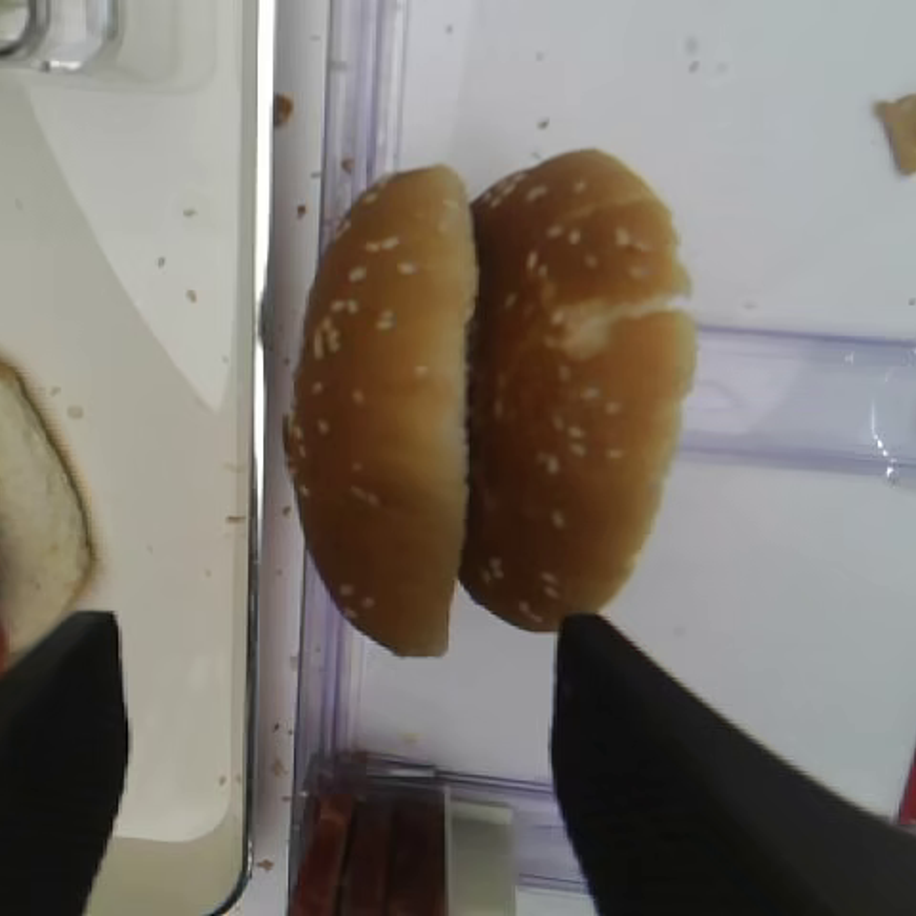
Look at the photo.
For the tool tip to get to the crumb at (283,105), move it 1.3cm left, 6.4cm up and 13.6cm forward.
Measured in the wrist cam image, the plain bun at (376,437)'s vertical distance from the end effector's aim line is 2.0cm up.
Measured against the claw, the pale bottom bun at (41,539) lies left.
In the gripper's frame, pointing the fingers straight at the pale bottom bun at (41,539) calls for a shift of 7.7cm left and 4.2cm down.
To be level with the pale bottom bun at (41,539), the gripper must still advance 11.8cm.
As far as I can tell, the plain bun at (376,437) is 14.4cm from the camera.
